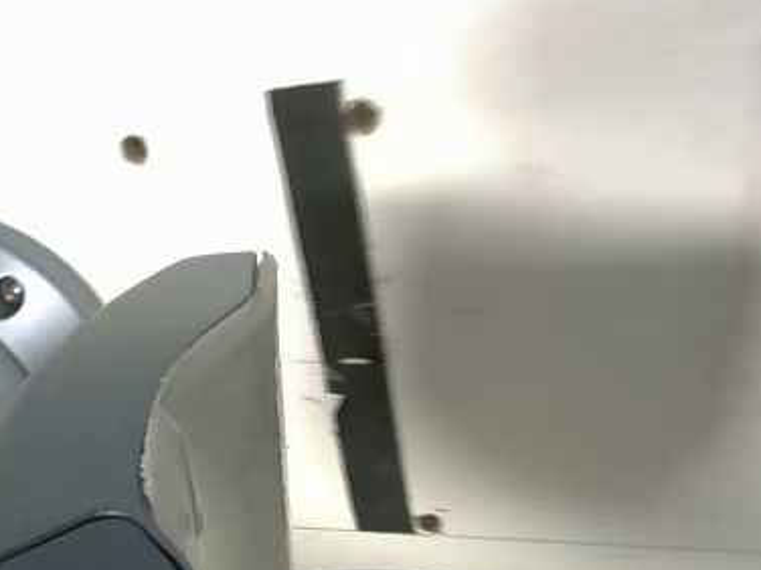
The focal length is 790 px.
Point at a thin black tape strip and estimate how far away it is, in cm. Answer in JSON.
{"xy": [341, 296], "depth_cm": 22.6}
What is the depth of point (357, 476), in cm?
26.0
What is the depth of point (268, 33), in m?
0.194
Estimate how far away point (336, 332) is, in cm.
23.3
